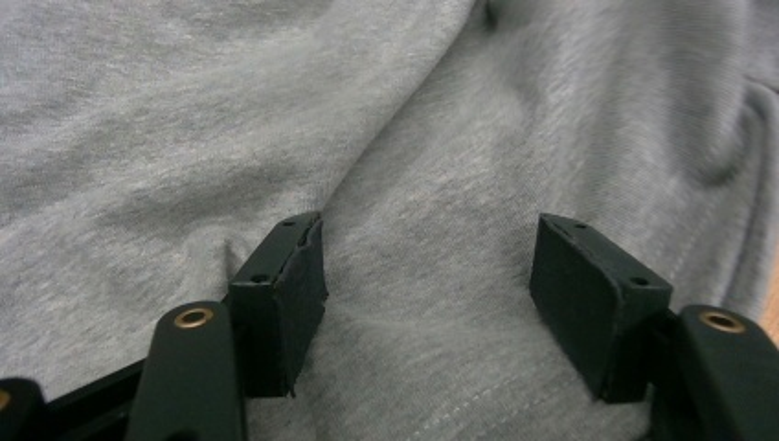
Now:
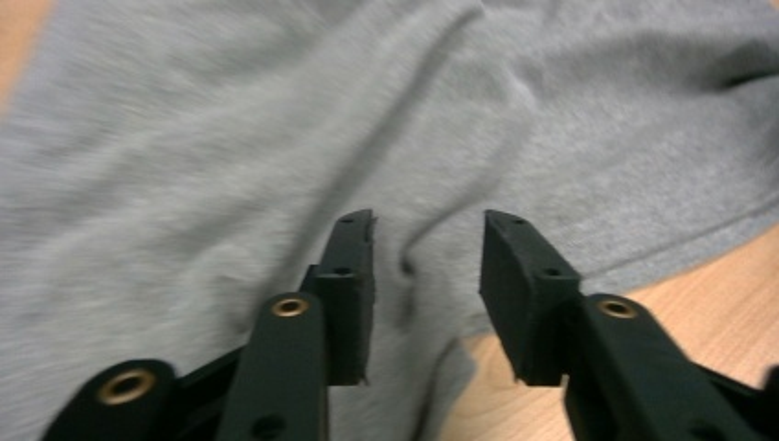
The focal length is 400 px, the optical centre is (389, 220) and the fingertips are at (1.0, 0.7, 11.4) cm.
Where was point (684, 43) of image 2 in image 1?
out of view
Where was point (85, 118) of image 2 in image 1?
[53, 77]
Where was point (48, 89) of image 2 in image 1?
[8, 39]
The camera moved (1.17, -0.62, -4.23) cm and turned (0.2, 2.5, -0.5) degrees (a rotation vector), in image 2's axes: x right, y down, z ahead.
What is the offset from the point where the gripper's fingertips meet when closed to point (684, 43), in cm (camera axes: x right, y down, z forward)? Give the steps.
Same point in image 1: out of view, so can't triangulate
Estimated depth ≈ 23.0 cm
Right of the camera ≈ 17.1 cm
Down from the camera ≈ -10.3 cm
From the fingertips = (right, down, depth) − fingertips = (17.1, -10.3, 23.0) − (1.0, 0.7, 11.4) = (16.1, -11.0, 11.6) cm
Would the fingertips close on that exact spot? no
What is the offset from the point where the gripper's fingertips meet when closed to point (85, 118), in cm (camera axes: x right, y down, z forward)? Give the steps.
Same point in image 1: (53, 77)
Lens distortion: small
Without the rotation = (53, 77) rotated by (-0.2, -2.5, 0.5) degrees = (24, 70)
Disparity in x = 24 − 85 = -61 px
Pixels from centre = 24 − 389 = -365 px
Depth = (focal length × move right − pixels from centre × move ahead) ÷ disparity = (400 × 1.17 − (-365) × (-4.23)) ÷ (-61) = (468 − 1543.95) ÷ (-61) = -1075.95 ÷ (-61) = 17.6 cm
Right of the camera ≈ -13.6 cm
Down from the camera ≈ -4.5 cm
From the fingertips = (right, down, depth) − fingertips = (-13.6, -4.5, 17.6) − (1.0, 0.7, 11.4) = (-14.6, -5.2, 6.2) cm
Would the fingertips close on that exact spot? no
